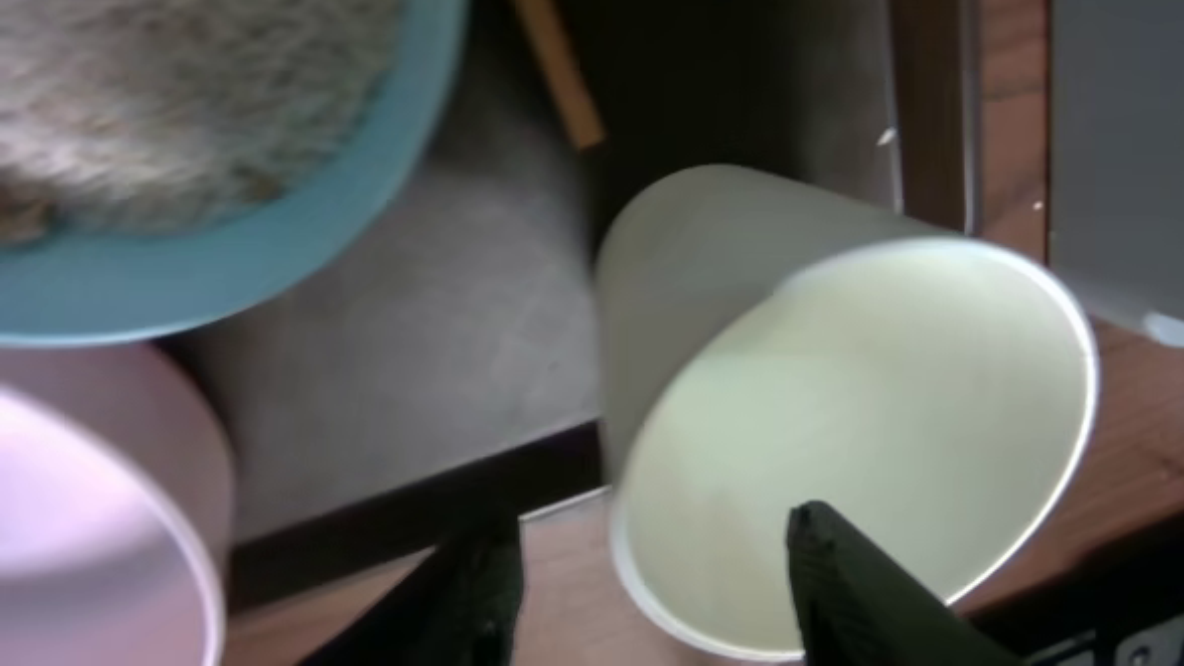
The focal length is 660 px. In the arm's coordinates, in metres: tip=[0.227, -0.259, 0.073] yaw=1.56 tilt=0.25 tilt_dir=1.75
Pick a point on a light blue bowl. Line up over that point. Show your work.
Light blue bowl: pixel (95, 290)
Going straight down, the gripper lands at: (642, 536)
Gap right in the picture ≈ -0.079 m
Gap up in the picture ≈ 0.029 m
Picture right, in the arm's axes = (cos(yaw), sin(yaw)) = (cos(1.56), sin(1.56)) = (0.011, 1.000)
Picture up, in the arm's axes = (-sin(yaw), cos(yaw)) = (-1.000, 0.011)
Move = gap right × picture right + gap up × picture up = -0.079 × (0.011, 1.000) + 0.029 × (-1.000, 0.011) = (-0.030, -0.079) m
Target = tip + move = (0.227, -0.259) + (-0.030, -0.079) = (0.197, -0.338) m
Distance to move = √((-0.030)² + (-0.079)²) = 0.085 m
Lined up before moving (within 0.02 m)? 0.085 ≥ 0.02, so no
